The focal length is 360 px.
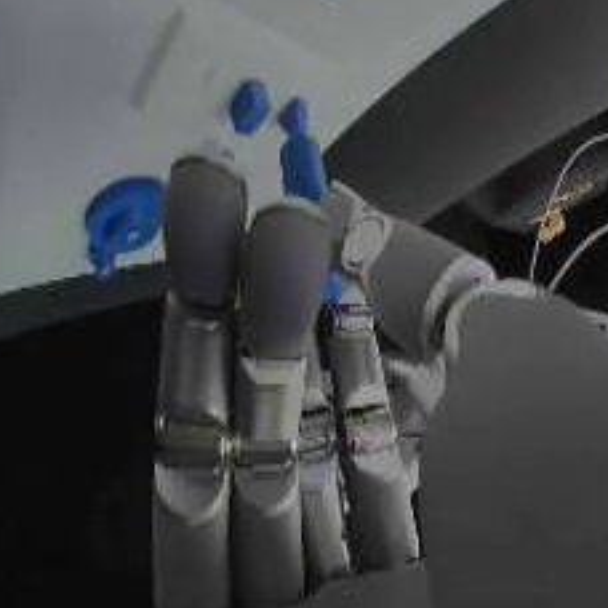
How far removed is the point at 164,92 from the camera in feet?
0.597

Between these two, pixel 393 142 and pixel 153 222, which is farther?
pixel 393 142

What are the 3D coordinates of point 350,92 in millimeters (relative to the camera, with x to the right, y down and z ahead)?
(28, -123, 246)

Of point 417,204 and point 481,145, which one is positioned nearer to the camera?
point 481,145

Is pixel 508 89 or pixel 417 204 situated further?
pixel 417 204

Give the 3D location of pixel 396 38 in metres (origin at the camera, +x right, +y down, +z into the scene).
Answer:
(0.050, -0.139, 0.207)

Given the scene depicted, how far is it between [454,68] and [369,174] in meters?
0.155

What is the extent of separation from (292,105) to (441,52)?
11.7 cm

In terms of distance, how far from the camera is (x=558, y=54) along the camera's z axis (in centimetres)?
26.2

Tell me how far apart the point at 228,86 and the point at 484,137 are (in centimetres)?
35.4

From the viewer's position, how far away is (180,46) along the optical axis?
0.162m

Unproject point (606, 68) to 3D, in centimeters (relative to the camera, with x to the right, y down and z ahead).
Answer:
(34.2, -25.2, 29.8)

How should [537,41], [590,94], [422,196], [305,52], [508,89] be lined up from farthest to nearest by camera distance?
[422,196], [590,94], [508,89], [537,41], [305,52]

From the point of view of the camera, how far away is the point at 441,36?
0.706ft

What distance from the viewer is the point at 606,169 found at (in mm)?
997

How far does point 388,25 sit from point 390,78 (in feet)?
0.181

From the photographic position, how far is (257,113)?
0.637ft

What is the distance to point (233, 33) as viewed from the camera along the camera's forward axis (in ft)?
0.548

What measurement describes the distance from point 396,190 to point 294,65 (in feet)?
1.006

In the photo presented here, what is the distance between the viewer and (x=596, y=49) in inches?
10.26

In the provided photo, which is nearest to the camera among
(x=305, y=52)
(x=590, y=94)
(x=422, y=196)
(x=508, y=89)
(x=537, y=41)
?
(x=305, y=52)

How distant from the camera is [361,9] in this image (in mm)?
177

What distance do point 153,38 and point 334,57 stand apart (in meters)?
0.107
